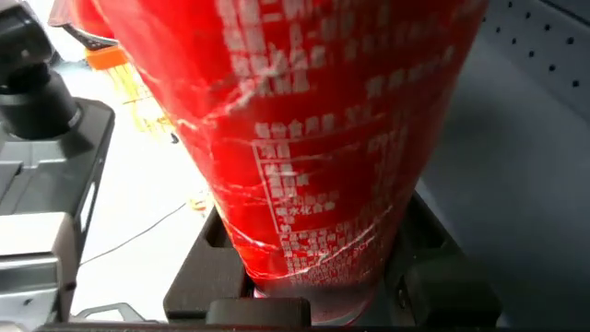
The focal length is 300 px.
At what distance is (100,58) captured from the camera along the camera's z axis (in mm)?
670

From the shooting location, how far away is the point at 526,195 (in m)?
0.207

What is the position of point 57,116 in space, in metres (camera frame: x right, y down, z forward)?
(-0.314, -0.065, 0.397)

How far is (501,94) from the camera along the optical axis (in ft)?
0.887

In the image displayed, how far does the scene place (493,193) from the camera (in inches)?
8.33

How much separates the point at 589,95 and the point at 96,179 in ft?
1.721

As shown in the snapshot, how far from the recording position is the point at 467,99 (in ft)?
0.899

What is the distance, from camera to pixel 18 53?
0.332 metres

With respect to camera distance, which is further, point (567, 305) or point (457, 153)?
point (457, 153)

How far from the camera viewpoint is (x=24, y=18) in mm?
333

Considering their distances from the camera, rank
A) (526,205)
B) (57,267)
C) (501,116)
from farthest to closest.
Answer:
1. (57,267)
2. (501,116)
3. (526,205)

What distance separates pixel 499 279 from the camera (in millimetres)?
177

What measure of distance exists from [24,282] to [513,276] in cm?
43.9

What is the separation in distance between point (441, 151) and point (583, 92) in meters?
0.110

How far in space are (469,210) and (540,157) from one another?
7.8 cm

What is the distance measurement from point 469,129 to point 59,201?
17.66 inches

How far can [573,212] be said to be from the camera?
0.638 feet

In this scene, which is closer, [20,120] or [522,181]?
[522,181]

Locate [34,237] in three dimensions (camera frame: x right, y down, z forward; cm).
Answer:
(-28.1, 7.8, 32.4)

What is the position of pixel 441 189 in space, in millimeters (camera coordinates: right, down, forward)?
(107, 18, 219)

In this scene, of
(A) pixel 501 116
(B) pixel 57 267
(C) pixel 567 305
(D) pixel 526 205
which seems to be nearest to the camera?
(C) pixel 567 305

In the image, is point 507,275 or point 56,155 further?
point 56,155

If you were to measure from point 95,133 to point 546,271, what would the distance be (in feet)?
1.689
